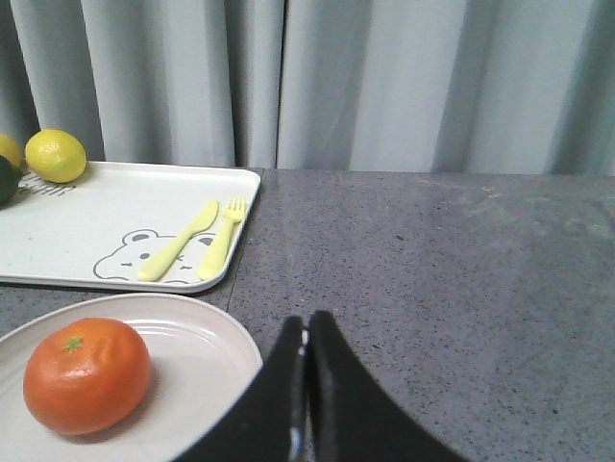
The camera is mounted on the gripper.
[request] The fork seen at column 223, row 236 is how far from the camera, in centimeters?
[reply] Around 48.9cm.
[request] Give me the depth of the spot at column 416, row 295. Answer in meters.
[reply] Around 0.430m.
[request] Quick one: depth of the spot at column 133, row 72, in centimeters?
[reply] Around 65.2cm.
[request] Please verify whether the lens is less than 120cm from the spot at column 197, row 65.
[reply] Yep.
